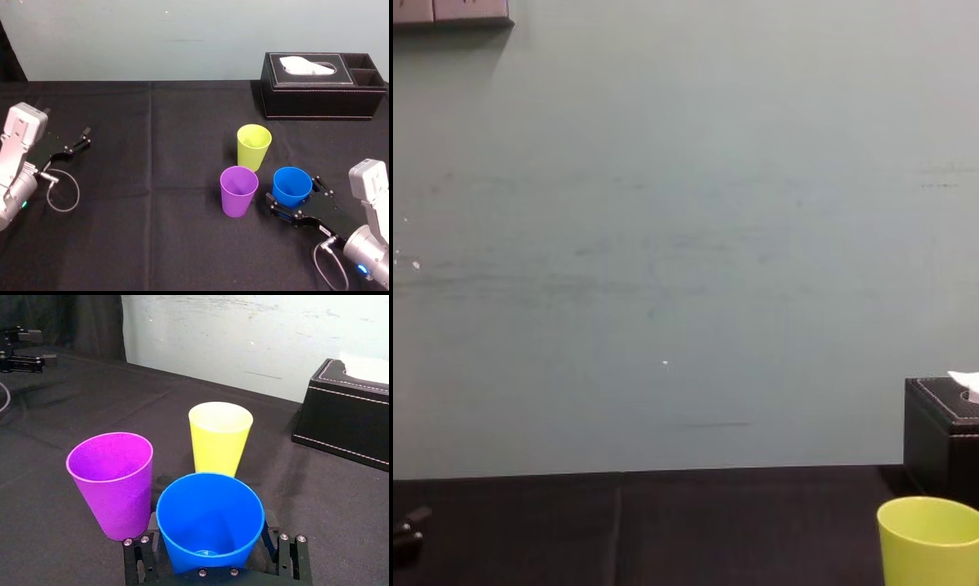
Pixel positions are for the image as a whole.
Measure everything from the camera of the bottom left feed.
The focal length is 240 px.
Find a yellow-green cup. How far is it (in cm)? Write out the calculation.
Location: (220, 437)
Endpoints: (191, 435), (246, 441)
Size in the image = √((246 − 191)² + (441 − 435)²) = 55 px
True size ≈ 5.4 cm
Distance from the camera = focal length × true size ÷ size in the image = 240 × 5.4 ÷ 55 = 23.6 cm
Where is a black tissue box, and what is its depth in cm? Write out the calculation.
Location: (349, 416)
Endpoints: (339, 455), (364, 379)
Size in the image = √((364 − 339)² + (455 − 379)²) = 80 px
True size ≈ 10.1 cm
Distance from the camera = focal length × true size ÷ size in the image = 240 × 10.1 ÷ 80 = 30.3 cm
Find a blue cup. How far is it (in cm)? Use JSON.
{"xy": [209, 528], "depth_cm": 18.7}
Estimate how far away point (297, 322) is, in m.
0.62
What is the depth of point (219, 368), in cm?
81.2
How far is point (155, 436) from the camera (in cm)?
35.6
